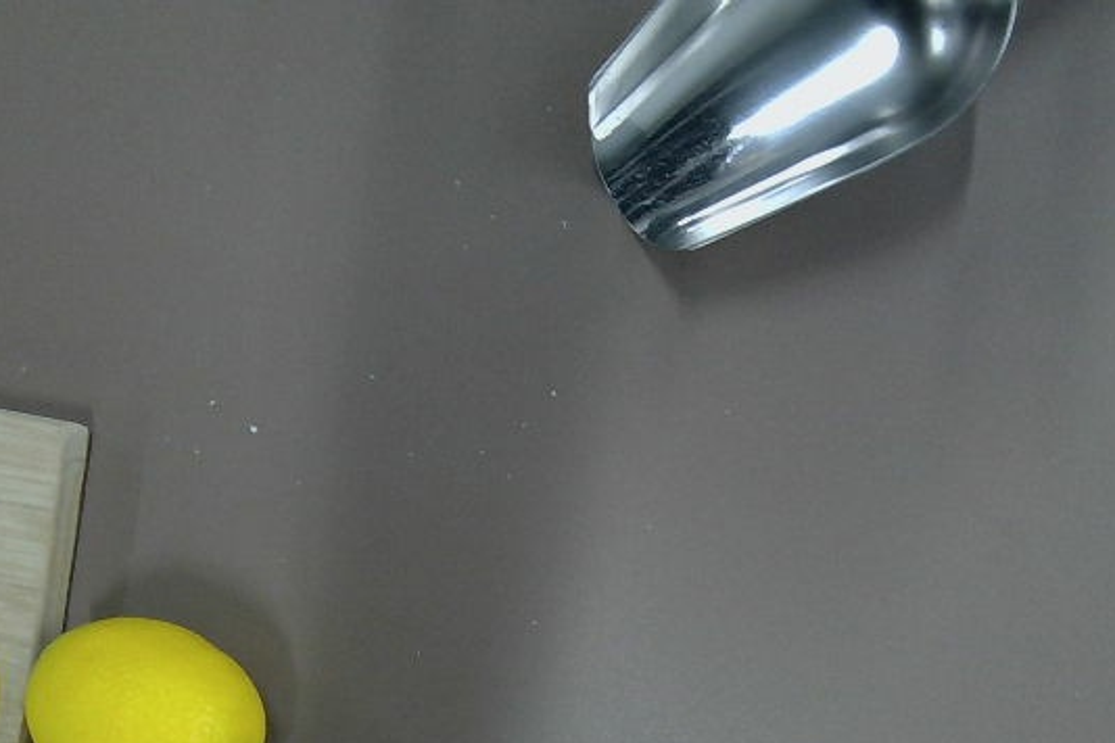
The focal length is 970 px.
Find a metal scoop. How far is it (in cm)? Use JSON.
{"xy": [733, 109], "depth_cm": 32.4}
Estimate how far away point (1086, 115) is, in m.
0.337
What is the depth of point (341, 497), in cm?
36.8
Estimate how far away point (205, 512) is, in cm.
37.3
